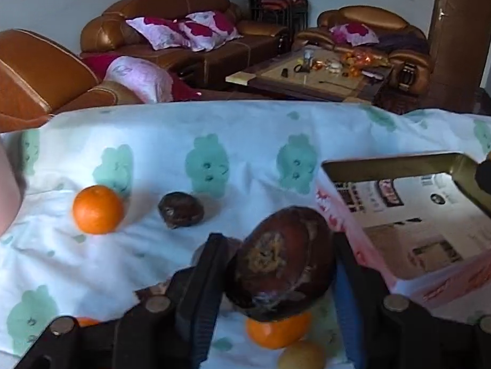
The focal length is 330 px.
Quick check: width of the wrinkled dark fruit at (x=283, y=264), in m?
0.041 metres
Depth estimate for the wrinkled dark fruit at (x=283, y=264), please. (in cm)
9.8 centimetres
